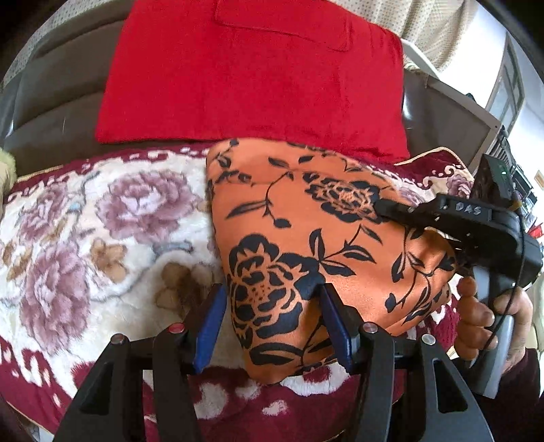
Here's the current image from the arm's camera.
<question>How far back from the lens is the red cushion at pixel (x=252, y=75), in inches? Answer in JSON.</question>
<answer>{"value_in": 14.1}</answer>
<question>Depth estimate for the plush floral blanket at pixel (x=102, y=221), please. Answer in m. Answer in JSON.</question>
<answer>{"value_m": 0.203}</answer>
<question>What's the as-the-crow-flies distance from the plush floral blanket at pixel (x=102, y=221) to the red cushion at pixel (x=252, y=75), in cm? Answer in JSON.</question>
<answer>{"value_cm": 40.0}</answer>
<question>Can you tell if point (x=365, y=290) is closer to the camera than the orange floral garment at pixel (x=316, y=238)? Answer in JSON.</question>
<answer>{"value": true}</answer>
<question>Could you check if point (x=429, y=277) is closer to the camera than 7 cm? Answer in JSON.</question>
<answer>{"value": false}</answer>
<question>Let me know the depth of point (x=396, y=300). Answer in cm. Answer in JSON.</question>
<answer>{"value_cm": 12.2}</answer>
